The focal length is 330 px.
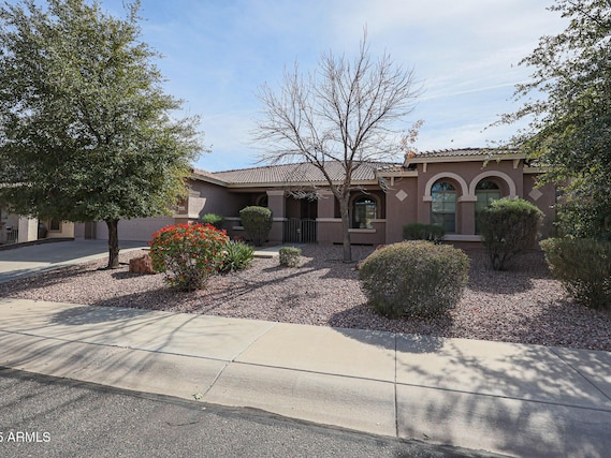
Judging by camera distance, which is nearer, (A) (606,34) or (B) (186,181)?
(A) (606,34)

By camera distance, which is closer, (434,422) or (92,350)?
(434,422)

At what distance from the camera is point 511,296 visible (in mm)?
6904

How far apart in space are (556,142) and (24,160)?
12748mm

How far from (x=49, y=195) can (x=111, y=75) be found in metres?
3.79

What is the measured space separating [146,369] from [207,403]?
1.11m

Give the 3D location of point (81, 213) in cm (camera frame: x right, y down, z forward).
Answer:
(-623, -42, 950)

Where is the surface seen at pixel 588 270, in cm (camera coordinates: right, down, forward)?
(485, 71, 552)

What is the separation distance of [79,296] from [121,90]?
563 centimetres

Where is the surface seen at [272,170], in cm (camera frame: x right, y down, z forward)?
(-217, -393, 2222)

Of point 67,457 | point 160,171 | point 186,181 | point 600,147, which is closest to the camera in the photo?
point 67,457

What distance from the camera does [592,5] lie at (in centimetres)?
659

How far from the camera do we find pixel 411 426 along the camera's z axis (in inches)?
110

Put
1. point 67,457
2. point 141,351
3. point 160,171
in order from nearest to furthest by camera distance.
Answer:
point 67,457, point 141,351, point 160,171

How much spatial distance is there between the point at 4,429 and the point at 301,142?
372 inches

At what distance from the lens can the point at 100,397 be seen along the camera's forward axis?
11.3 ft

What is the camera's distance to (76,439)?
2.77m

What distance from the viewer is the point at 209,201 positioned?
1775cm

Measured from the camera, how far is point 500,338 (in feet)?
15.4

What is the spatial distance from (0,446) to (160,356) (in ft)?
5.26

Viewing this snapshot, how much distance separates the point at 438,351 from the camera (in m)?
4.22

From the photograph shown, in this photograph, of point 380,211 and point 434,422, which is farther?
point 380,211

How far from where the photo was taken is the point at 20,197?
9.23m
